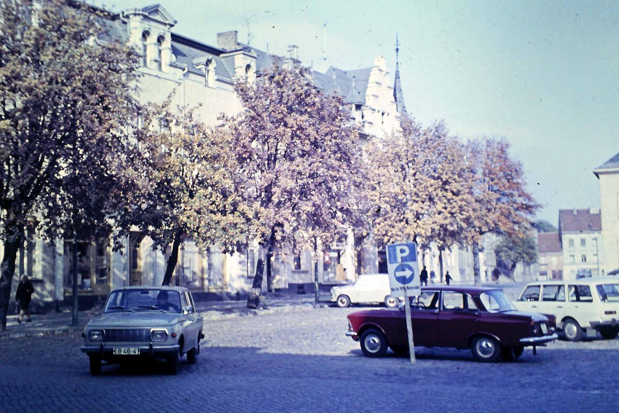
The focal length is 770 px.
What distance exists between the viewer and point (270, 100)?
3659cm

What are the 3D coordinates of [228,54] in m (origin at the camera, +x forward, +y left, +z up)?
(49.77, 5.26, 9.87)

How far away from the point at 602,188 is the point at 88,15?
145 ft

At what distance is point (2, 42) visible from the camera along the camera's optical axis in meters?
23.3

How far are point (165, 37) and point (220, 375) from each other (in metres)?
31.3

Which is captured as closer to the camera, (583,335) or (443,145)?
(583,335)

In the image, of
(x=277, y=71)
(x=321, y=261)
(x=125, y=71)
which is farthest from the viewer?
(x=321, y=261)

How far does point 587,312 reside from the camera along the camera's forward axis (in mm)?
20996

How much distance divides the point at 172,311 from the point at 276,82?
2253 centimetres

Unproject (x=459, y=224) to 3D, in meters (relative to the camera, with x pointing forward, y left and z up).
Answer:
(55.95, -10.89, -1.30)

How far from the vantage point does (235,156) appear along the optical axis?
116 ft

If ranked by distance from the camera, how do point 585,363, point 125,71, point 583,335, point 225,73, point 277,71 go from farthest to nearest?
1. point 225,73
2. point 277,71
3. point 125,71
4. point 583,335
5. point 585,363

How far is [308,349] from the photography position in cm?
1981

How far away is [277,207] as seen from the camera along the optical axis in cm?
3590

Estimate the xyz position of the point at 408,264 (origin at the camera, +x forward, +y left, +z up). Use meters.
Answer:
(17.03, -2.18, -1.29)

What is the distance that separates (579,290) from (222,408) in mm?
13942

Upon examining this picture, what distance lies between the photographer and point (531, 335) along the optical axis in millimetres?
16345

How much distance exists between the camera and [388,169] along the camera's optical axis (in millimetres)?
55471

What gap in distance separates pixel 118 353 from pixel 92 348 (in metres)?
0.50

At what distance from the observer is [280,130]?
35.4 metres

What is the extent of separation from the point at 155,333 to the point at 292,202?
70.6 ft

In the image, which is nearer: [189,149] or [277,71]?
[189,149]

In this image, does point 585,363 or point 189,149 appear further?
point 189,149
